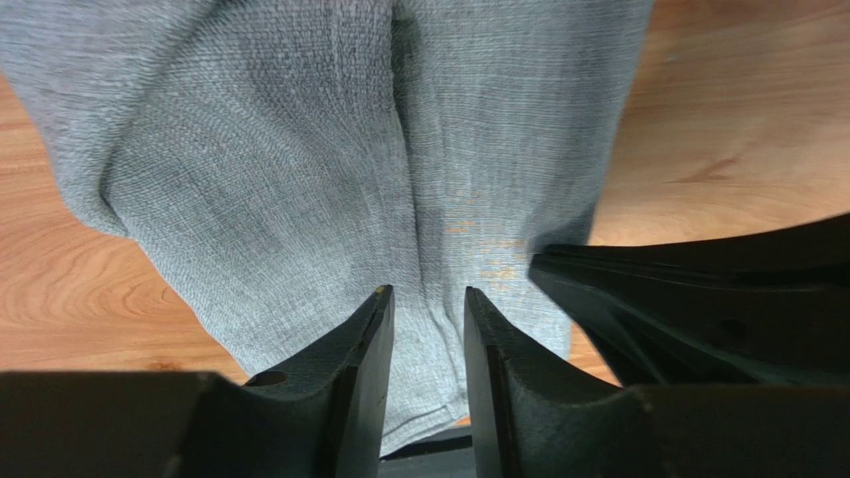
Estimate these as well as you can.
How far is the grey cloth @ (329, 148) from the end of the gripper fingers?
It's 59 mm.

